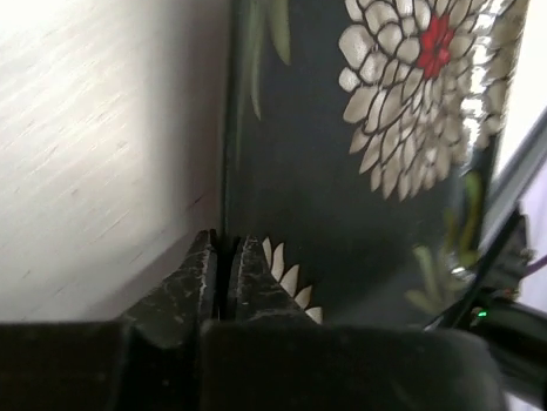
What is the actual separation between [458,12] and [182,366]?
19.5 cm

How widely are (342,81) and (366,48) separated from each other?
0.055 feet

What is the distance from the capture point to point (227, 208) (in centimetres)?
14.2

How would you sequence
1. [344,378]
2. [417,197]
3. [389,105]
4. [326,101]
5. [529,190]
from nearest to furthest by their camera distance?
[344,378]
[326,101]
[389,105]
[417,197]
[529,190]

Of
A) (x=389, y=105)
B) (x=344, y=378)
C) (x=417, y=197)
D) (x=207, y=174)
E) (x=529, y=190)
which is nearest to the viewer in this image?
(x=344, y=378)

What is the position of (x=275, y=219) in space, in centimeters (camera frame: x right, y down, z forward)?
(0.0, 0.5, 16.8)

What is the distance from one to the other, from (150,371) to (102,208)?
9.0 centimetres

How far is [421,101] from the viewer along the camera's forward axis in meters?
0.206

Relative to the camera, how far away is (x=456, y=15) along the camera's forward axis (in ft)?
0.650

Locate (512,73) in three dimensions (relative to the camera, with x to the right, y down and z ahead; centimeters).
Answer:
(11.8, -6.5, 23.1)

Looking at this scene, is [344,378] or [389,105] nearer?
[344,378]

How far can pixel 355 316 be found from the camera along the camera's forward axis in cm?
21.5

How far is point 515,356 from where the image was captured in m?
0.311

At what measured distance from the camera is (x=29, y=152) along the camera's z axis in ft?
0.363

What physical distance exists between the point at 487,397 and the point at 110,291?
12.2 cm

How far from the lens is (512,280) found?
37.5 centimetres

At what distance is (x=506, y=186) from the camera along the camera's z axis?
13.50 inches

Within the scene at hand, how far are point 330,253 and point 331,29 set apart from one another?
8.8cm

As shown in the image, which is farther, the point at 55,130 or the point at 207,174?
the point at 207,174

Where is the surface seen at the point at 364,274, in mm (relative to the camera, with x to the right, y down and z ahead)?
(41, 31, 214)

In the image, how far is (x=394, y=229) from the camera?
222 mm

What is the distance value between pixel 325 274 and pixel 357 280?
2.3cm
